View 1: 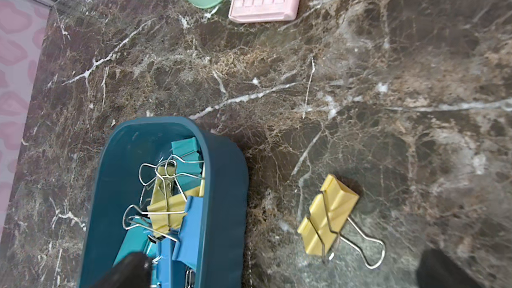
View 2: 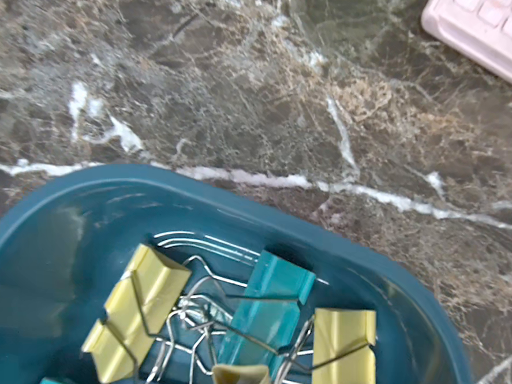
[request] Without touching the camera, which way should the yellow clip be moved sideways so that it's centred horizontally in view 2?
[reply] right
